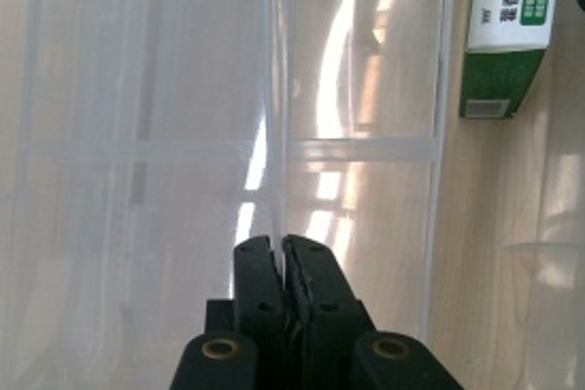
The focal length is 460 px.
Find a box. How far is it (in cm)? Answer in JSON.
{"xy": [509, 26], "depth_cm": 17.0}
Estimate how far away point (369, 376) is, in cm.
6.7
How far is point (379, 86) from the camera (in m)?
0.277
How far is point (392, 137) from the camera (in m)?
0.274
